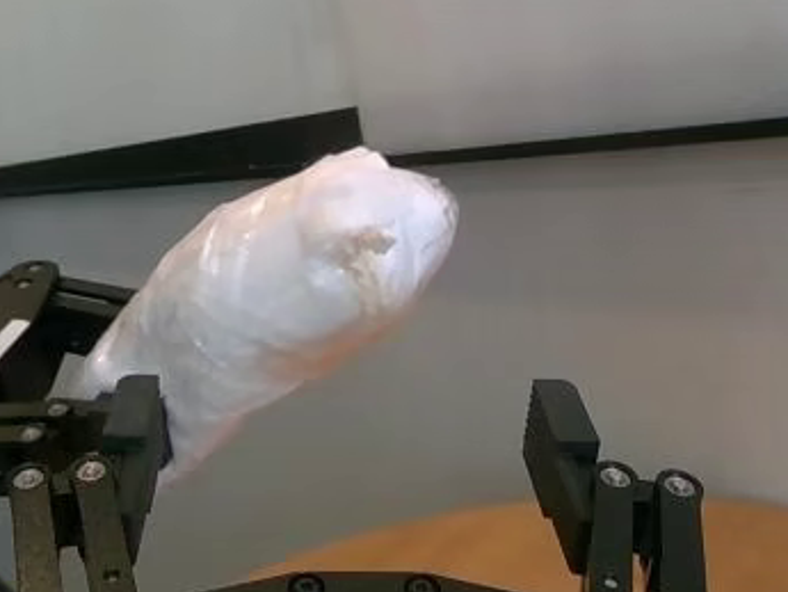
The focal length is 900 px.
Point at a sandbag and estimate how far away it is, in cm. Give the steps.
Location: (286, 284)
Edges: (206, 218), (319, 373)
Span in the image = sqrt((319 - 206)**2 + (373 - 218)**2) = 192 px
Real span ~ 4.5 cm
Distance from the camera = focal length * real span / span in the image = 900 * 4.5 / 192 = 21.1 cm
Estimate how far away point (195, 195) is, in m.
1.10
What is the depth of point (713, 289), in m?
0.58
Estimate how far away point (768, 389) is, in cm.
56.8
